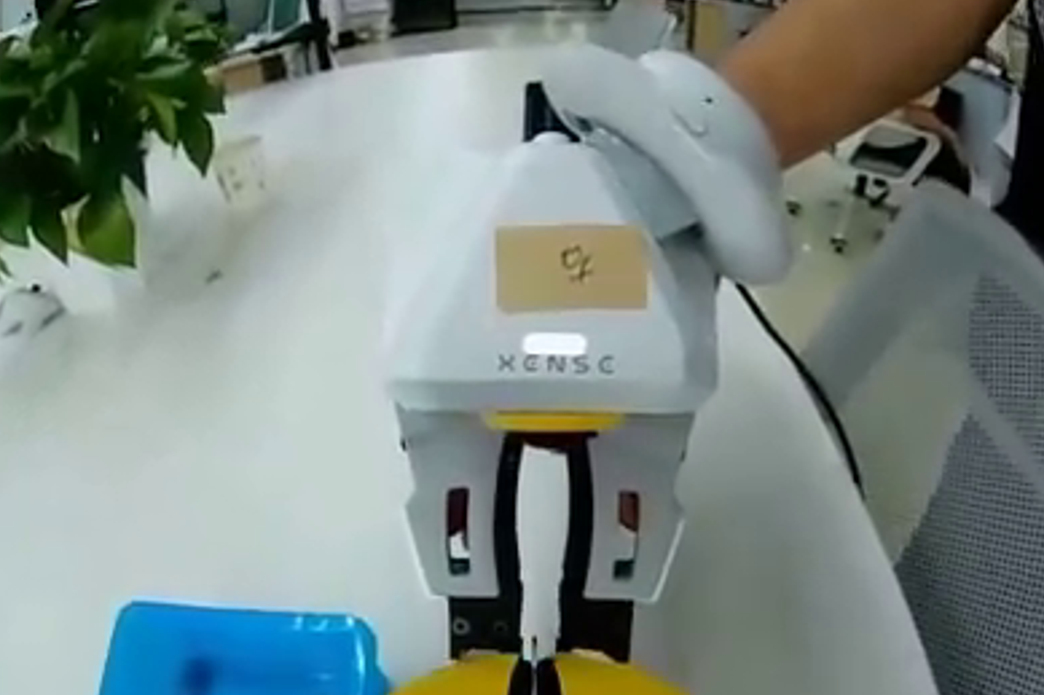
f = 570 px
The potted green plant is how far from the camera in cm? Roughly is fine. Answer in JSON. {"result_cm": 31}
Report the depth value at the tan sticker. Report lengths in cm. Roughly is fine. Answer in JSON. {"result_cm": 9}
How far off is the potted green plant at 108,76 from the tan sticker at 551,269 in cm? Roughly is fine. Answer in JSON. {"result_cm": 47}
